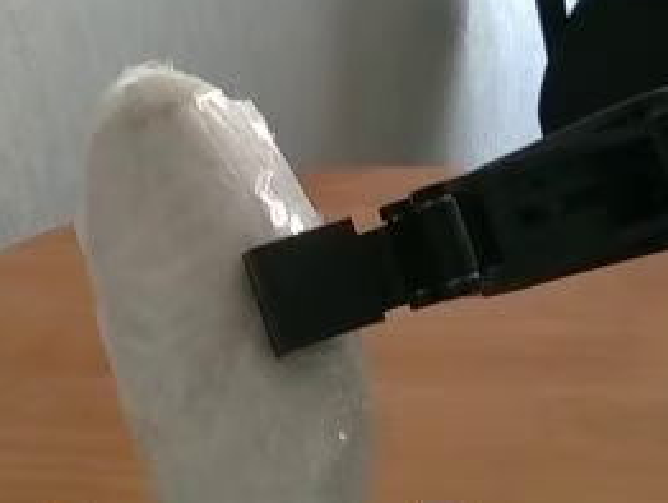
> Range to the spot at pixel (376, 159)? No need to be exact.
approximately 116 cm
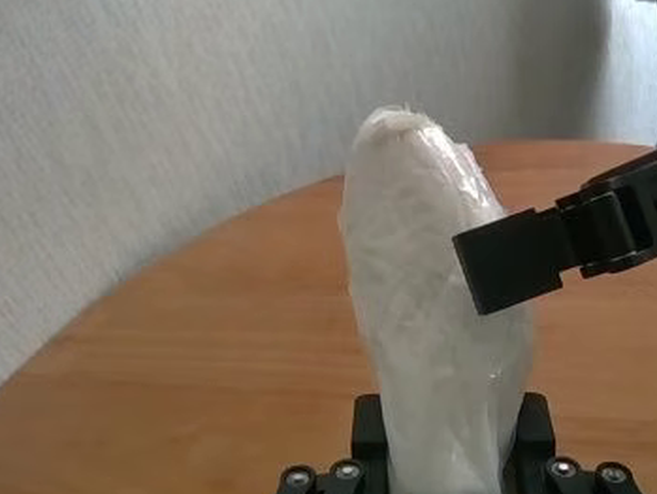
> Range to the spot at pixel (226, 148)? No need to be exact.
approximately 62 cm
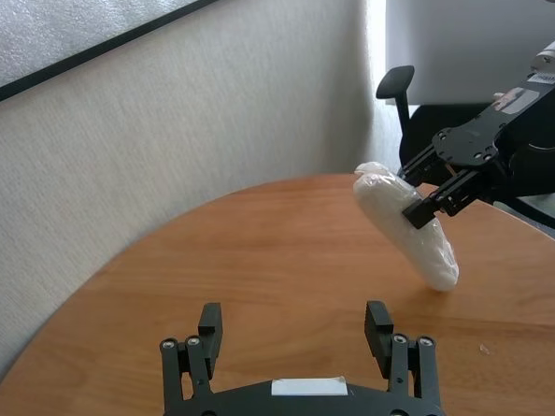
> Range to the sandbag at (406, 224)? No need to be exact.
approximately 30 cm
